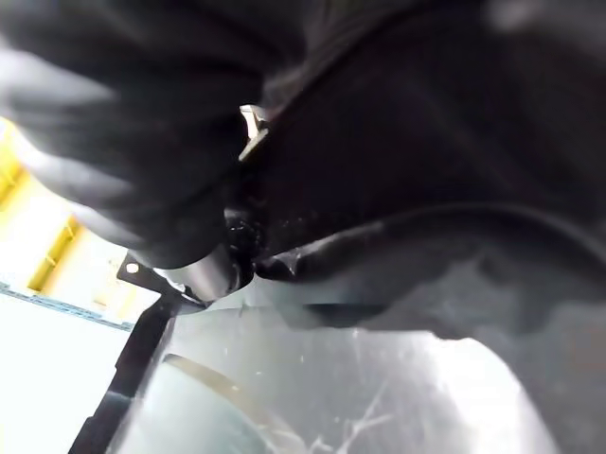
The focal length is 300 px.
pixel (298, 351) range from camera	12.3 centimeters
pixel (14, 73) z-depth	5.3 centimeters
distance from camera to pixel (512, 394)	7.1 centimeters
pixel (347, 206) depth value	12.1 centimeters
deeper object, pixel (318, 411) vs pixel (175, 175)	pixel (318, 411)
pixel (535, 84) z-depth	7.9 centimeters
